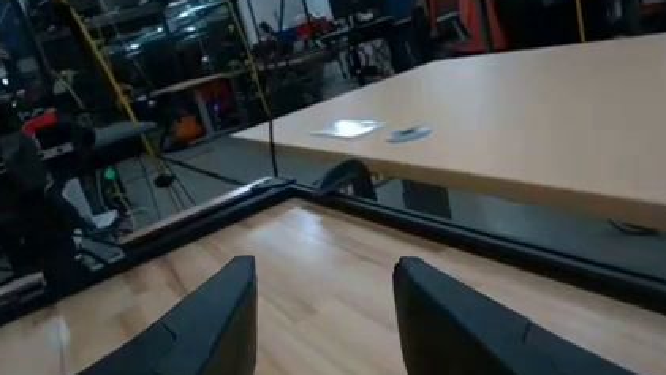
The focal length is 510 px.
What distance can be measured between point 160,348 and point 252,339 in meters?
0.034

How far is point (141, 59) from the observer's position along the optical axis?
540.8 cm

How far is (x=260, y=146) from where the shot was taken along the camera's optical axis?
1230 millimetres

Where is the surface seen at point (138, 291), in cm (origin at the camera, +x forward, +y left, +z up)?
(62.0, 24.4, -13.1)

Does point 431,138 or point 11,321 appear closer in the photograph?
point 11,321

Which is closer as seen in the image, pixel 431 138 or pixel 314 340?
pixel 314 340

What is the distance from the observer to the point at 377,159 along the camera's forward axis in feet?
2.619

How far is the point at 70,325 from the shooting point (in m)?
0.577

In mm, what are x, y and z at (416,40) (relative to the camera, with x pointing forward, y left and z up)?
(5015, -781, 1402)

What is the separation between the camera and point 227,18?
5.614m

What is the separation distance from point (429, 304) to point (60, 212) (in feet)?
2.256

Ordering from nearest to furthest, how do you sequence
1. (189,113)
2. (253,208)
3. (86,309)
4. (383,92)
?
1. (86,309)
2. (253,208)
3. (383,92)
4. (189,113)

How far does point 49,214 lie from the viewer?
0.648m

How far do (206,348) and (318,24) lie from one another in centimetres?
571.1

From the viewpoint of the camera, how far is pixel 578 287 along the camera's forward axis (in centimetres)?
42.5

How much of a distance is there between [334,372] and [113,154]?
99.2 centimetres

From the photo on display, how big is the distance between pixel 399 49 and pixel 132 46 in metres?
2.824

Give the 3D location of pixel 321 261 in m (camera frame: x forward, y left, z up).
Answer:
(0.577, 0.014, -0.083)

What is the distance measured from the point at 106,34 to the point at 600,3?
4.513m

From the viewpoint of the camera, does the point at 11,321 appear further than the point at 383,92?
No

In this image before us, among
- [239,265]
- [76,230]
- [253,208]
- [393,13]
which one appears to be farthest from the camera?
[393,13]

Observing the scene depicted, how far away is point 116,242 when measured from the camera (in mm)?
750

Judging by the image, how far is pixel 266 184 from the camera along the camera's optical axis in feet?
2.855
